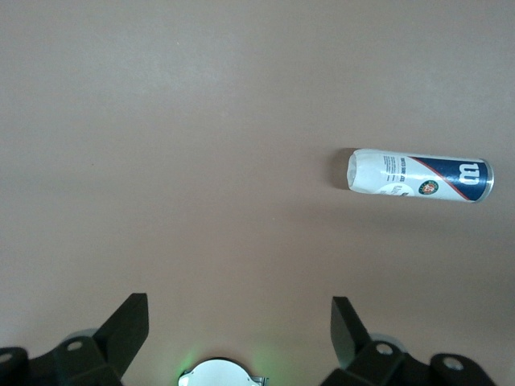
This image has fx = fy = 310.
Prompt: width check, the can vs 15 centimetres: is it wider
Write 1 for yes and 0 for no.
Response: 0

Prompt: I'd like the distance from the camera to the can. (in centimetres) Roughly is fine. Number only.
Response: 49

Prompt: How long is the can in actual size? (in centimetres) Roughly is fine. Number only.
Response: 22

